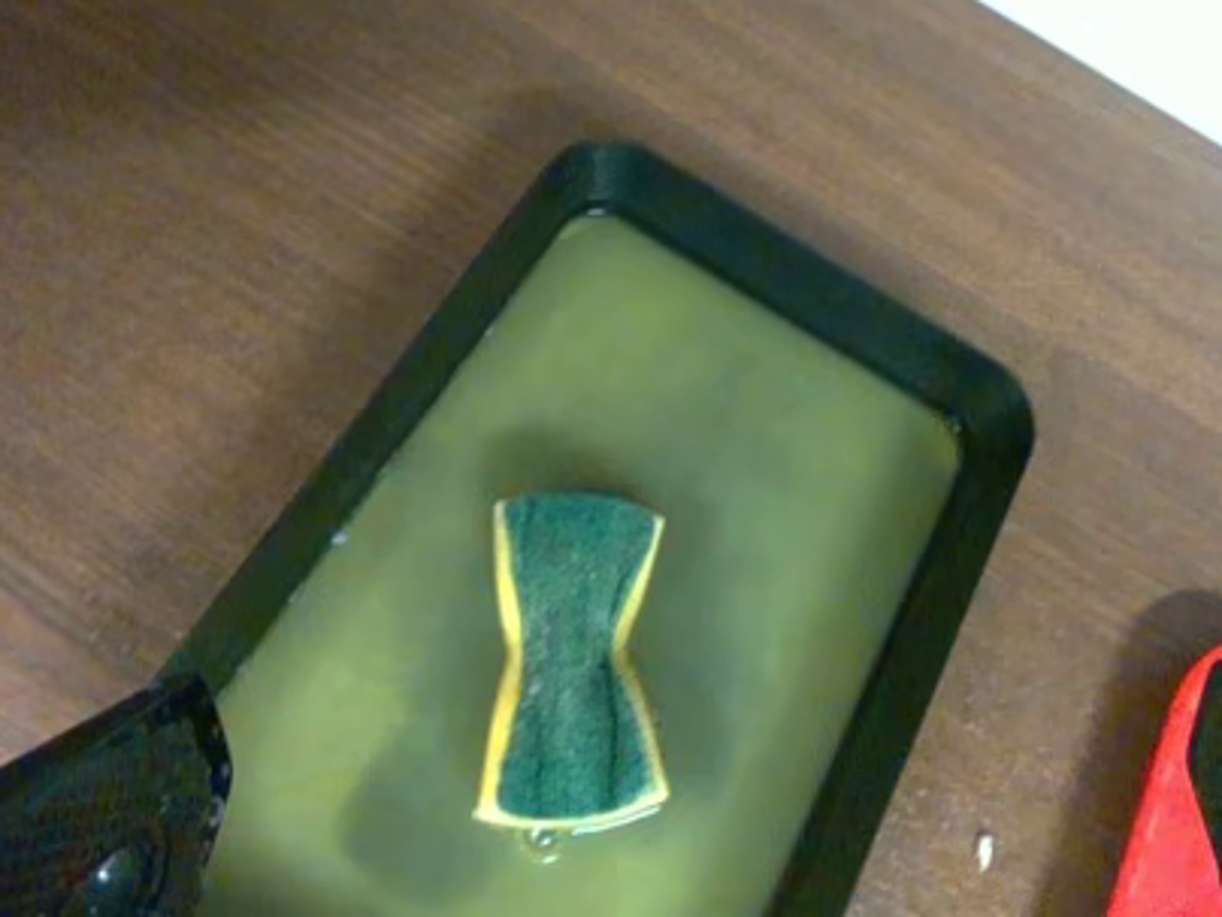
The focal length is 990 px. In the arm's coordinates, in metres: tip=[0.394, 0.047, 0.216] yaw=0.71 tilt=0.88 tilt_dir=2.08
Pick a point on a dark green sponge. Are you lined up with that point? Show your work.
Dark green sponge: at (576, 779)
Where the gripper would land if lowered vertically: (547, 767)
Error right in the picture ≈ 0.008 m
Error up in the picture ≈ -0.003 m
Picture right, in the arm's axes = (cos(yaw), sin(yaw)) = (cos(0.71), sin(0.71)) = (0.758, 0.652)
Picture up, in the arm's axes = (-sin(yaw), cos(yaw)) = (-0.652, 0.758)
Move = error right · picture right + error up · picture up = 0.008 · (0.758, 0.652) + (-0.003) · (-0.652, 0.758) = (0.008, 0.003) m
Target = tip + move = (0.394, 0.047) + (0.008, 0.003) = (0.402, 0.050) m
Length of the move = √(0.008² + 0.003²) = 0.009 m
Lined up (within 0.02 m)? 0.009 < 0.02, so yes
